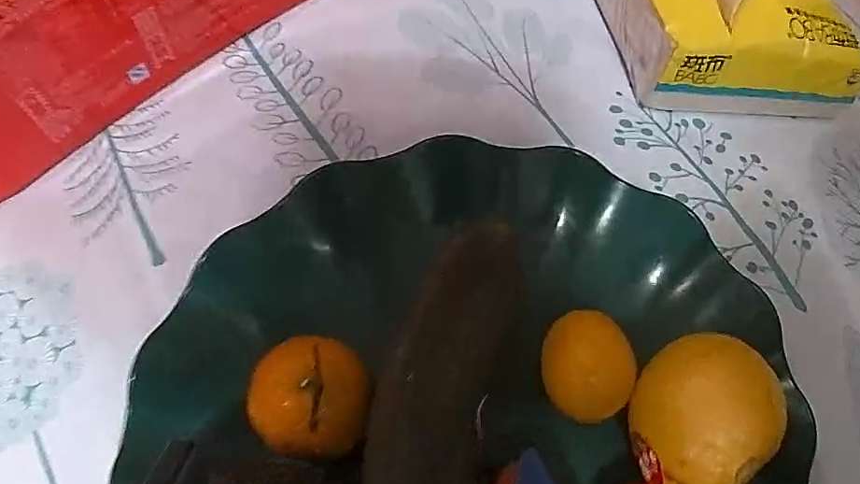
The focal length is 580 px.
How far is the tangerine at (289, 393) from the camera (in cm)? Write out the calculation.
True size ≈ 3.7 cm
Edges: (247, 389), (369, 403)
Size in the image = √((369 − 247)² + (403 − 389)²) = 123 px
Distance from the camera = focal length × true size ÷ size in the image = 580 × 3.7 ÷ 123 = 17.4 cm
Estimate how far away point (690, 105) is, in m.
0.223
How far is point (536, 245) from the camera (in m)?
0.201
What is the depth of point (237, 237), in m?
0.196
